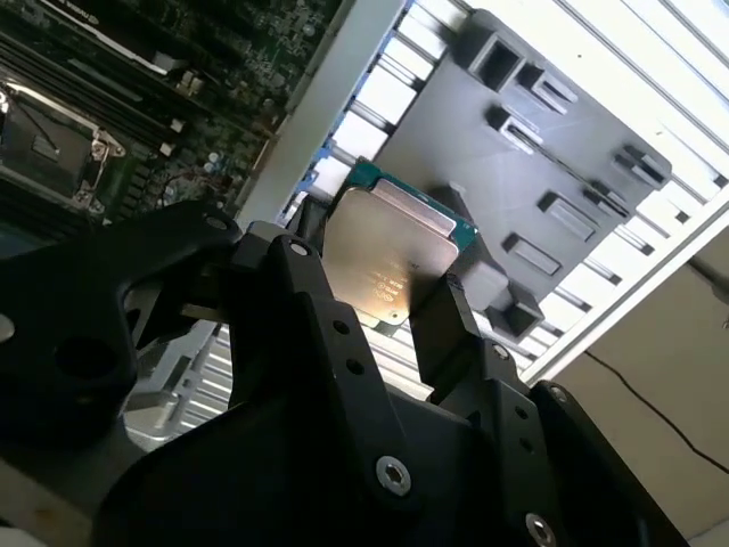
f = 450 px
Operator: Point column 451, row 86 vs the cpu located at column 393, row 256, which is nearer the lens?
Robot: The cpu located at column 393, row 256.
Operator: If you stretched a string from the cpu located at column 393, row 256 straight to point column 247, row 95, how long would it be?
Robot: About 24.3 cm.
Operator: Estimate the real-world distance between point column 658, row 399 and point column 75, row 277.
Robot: About 205.6 cm.
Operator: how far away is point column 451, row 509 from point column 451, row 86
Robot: About 33.1 cm.
